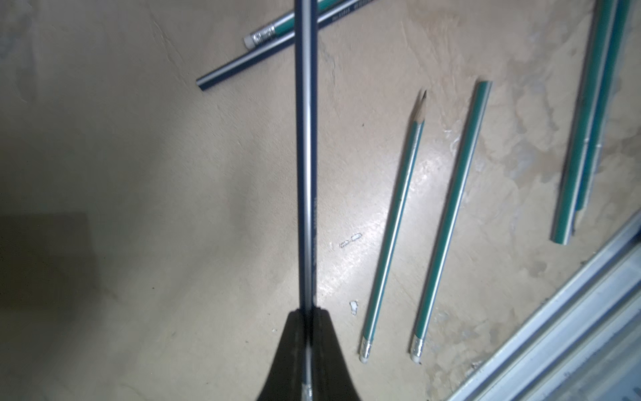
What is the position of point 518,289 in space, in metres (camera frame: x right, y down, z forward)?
(0.152, 0.065, 0.165)

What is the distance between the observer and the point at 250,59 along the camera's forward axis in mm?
134

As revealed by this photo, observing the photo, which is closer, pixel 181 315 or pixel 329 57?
pixel 329 57

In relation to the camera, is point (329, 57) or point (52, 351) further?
point (52, 351)

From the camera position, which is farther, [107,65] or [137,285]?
[137,285]

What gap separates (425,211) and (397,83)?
0.263ft

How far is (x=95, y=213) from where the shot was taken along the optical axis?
0.493 feet

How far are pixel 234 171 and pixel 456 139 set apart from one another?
0.478ft

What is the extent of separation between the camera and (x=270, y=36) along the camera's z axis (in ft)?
0.436

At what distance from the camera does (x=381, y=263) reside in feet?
0.521

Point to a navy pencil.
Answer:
(307, 156)

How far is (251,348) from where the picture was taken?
0.170 meters

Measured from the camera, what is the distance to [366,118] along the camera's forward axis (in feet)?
0.467

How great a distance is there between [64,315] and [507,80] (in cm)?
33.8

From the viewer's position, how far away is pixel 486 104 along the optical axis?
142mm

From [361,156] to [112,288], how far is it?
7.68 inches

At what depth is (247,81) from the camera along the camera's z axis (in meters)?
0.138

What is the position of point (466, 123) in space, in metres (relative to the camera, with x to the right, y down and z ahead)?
(0.099, -0.044, 0.144)
